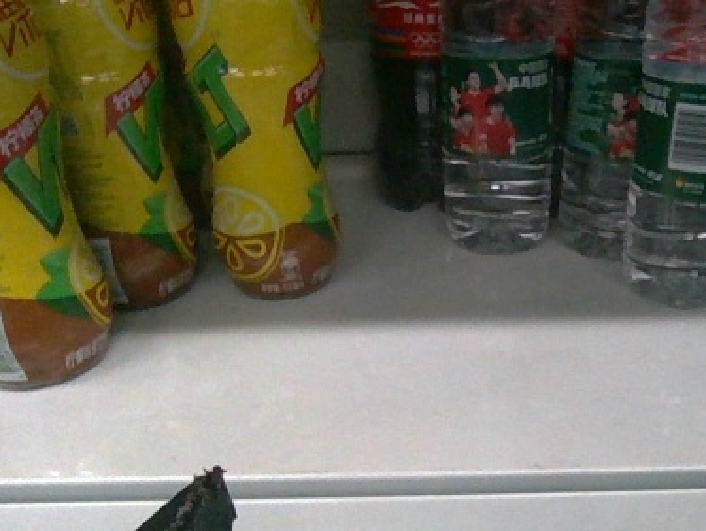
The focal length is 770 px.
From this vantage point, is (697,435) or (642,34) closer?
(697,435)

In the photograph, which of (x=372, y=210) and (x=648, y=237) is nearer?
(x=648, y=237)

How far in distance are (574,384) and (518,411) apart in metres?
0.033

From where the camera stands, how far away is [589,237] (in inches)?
17.09

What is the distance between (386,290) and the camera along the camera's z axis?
420mm

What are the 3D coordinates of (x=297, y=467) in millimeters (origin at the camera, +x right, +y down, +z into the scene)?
(-21, 78, 293)

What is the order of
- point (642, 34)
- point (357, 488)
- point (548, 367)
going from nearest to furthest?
point (357, 488), point (548, 367), point (642, 34)

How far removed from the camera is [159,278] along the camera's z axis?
1.341 feet

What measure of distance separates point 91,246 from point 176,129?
7.6 centimetres

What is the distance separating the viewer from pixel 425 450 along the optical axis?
29.5 centimetres

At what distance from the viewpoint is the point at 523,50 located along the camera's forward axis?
1.310ft

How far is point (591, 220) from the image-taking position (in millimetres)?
429

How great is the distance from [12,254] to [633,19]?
30.2cm

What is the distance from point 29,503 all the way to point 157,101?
190 millimetres

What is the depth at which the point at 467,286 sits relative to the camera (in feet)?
1.374

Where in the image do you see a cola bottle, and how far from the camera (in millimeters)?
(408, 55), 465 millimeters

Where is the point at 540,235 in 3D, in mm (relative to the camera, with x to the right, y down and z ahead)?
(113, -18, 454)

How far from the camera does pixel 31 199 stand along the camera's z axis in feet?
1.066
